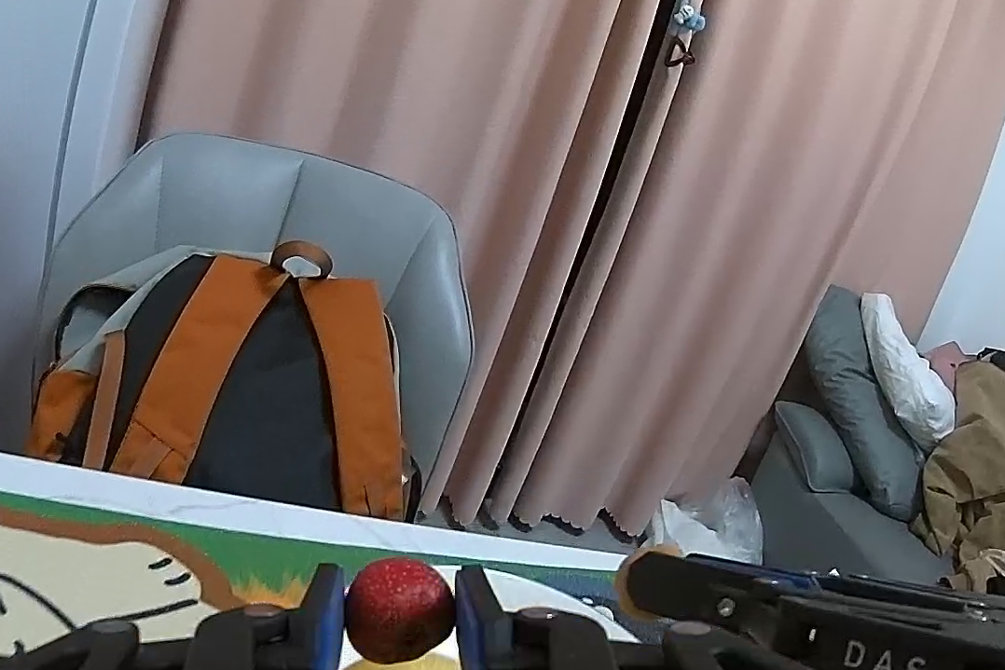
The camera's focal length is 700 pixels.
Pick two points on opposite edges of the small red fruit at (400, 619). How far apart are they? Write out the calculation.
Physical span ≈ 2.2 cm
Endpoints: (394, 557), (405, 662)
Span in the image = √((405 − 394)² + (662 − 557)²) = 106 px
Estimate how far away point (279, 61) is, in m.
1.222
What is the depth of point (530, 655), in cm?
10.2
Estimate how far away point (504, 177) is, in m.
1.428
